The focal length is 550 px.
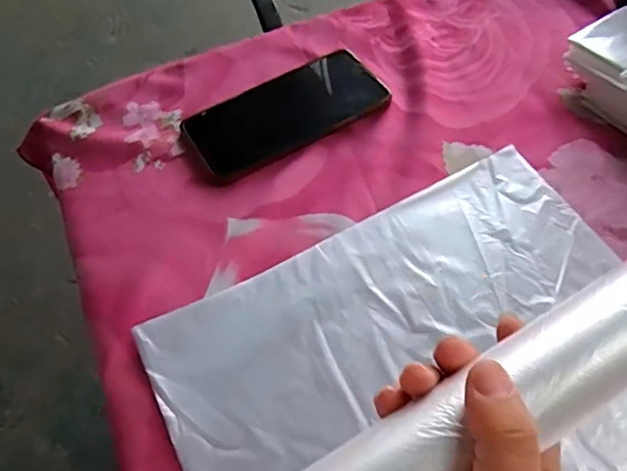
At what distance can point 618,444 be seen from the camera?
0.305m

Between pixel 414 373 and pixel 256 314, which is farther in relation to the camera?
pixel 256 314

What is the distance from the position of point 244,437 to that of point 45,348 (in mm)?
776

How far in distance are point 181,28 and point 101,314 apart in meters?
1.108

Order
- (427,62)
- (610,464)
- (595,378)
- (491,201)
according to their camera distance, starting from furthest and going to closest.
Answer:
(427,62) > (491,201) > (610,464) > (595,378)

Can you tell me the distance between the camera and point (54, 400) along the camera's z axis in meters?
0.918

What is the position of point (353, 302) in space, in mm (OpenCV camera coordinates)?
(27, 44, 360)

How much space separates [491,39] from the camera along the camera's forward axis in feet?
1.576

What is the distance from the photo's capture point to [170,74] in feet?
1.594

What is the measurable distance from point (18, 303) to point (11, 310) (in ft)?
0.052

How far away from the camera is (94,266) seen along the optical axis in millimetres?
397

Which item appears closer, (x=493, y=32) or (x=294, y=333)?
(x=294, y=333)

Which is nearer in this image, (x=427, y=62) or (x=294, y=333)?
(x=294, y=333)

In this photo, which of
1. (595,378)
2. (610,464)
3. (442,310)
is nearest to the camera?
(595,378)

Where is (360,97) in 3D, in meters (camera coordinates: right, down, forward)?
(0.039, -0.113, 0.446)

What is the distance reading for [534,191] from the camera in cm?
39.4

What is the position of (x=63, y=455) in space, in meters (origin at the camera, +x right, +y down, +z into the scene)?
(-0.397, 0.349, 0.866)

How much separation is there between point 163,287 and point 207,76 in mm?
202

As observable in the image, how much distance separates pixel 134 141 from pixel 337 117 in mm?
166

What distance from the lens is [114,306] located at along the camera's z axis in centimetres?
37.7

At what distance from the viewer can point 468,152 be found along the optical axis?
418 mm

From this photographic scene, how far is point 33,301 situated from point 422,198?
84.0 centimetres

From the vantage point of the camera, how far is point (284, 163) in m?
0.422
